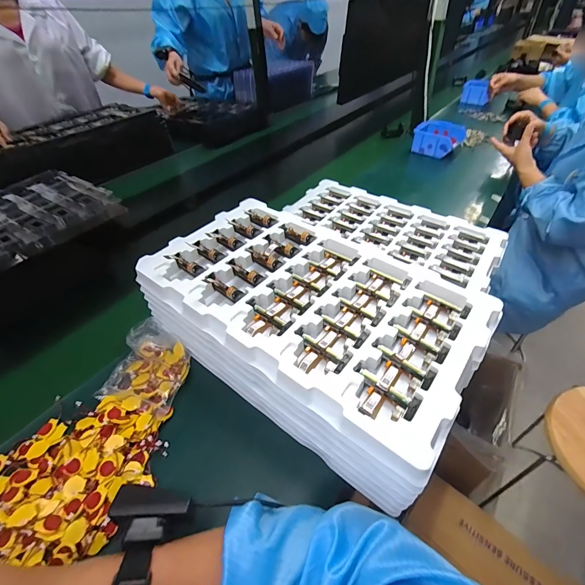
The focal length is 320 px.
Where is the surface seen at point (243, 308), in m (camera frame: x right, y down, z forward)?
(-0.060, 0.019, 0.390)

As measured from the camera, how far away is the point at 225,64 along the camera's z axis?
145.3 centimetres

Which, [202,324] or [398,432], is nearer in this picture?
[398,432]

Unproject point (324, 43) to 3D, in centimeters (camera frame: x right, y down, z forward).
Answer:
(23.6, -180.0, 229.6)

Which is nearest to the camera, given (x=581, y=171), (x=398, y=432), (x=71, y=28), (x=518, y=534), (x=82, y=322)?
(x=398, y=432)

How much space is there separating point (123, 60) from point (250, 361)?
139.3 centimetres

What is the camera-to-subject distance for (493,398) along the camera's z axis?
980 mm

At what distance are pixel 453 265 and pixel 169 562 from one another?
0.573 metres

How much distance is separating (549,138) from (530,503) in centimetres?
107.6

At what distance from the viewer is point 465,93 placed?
138.4cm

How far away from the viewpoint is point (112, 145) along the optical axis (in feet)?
3.405

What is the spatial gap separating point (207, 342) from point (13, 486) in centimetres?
25.3

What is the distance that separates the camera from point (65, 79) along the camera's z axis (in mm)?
1048

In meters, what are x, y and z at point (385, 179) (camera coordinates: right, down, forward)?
(0.332, -0.401, 1.126)

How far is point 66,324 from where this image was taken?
0.593m

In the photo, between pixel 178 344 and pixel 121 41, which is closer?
pixel 178 344

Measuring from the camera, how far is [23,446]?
388mm

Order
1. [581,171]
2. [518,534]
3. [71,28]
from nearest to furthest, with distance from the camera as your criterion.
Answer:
[581,171], [518,534], [71,28]

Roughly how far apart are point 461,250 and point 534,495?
32.87 inches

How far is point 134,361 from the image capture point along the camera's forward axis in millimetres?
484

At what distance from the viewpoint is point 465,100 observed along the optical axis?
1.386 metres

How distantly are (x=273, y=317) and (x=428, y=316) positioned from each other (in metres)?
0.189
